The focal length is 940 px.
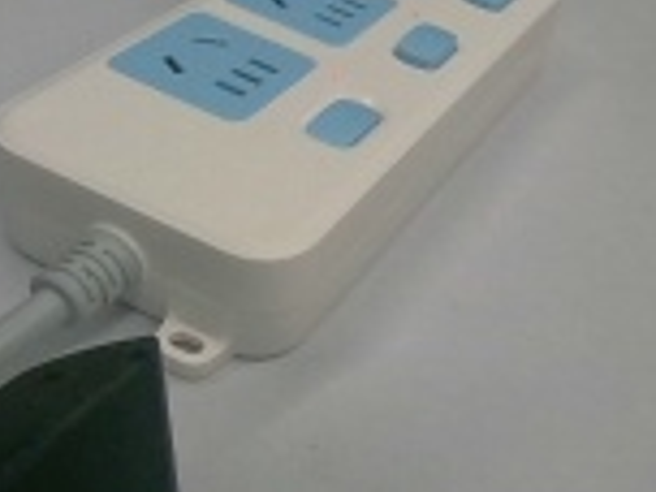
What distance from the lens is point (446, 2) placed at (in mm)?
264

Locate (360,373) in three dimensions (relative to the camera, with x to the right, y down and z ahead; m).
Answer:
(0.007, 0.027, 0.198)

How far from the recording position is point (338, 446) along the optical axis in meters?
0.18

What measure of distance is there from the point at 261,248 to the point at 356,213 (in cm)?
2.4

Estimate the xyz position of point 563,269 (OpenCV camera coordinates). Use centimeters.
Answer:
(5.9, 0.6, 22.9)

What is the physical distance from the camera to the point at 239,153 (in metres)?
0.20

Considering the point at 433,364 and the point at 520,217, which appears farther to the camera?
the point at 520,217

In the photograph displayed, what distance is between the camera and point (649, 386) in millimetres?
202

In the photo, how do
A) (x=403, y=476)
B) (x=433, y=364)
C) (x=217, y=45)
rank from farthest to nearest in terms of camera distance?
1. (x=217, y=45)
2. (x=433, y=364)
3. (x=403, y=476)

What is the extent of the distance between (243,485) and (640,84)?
0.654ft

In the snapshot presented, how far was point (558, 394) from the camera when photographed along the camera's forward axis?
0.20m

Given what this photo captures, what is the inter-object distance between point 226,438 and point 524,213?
0.10 meters

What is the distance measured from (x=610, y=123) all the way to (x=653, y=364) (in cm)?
10.2

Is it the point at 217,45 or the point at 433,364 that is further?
the point at 217,45

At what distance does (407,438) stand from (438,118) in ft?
0.25

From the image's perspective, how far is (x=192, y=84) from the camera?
0.716 ft

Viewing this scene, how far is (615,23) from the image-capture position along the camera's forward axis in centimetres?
33.3

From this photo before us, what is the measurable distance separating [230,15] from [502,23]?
0.239 ft

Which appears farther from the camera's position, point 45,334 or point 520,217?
point 520,217

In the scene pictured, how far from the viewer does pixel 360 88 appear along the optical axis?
22.5cm

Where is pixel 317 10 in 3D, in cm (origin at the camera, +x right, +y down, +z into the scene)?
(-0.1, -6.0, 24.9)

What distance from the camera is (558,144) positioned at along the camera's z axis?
0.887ft

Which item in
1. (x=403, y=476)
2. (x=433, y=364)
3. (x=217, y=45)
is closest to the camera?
(x=403, y=476)
